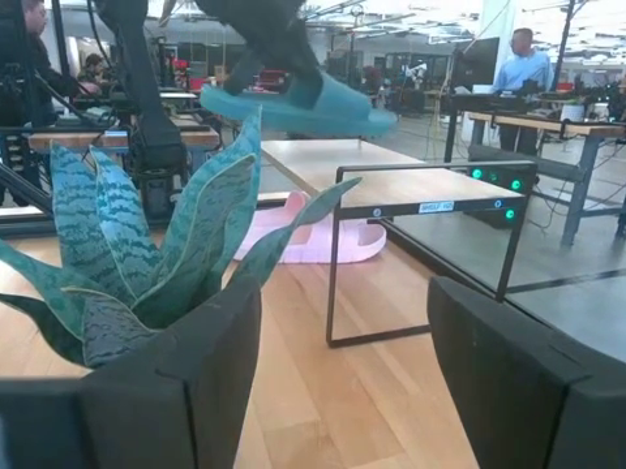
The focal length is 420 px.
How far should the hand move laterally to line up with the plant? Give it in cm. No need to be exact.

7 left

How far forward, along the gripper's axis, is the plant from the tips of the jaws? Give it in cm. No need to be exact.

5

